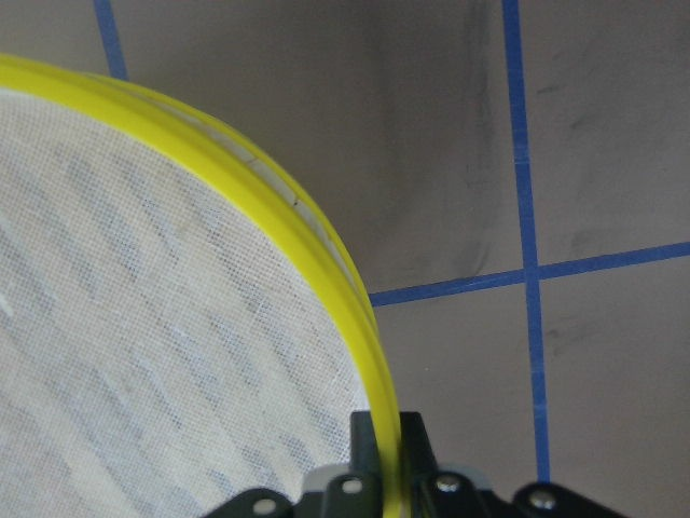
> Distance of the spot at pixel <278, 89> from the lens, in inches? Leave out the unit.
12.0
> Does the spot at pixel <278, 15> fall at a range of less than 7 inches from the camera?
No
> From where this photo was taken, how far away is the spot at pixel <204, 411>, in inches? Leave out the unit.
6.4
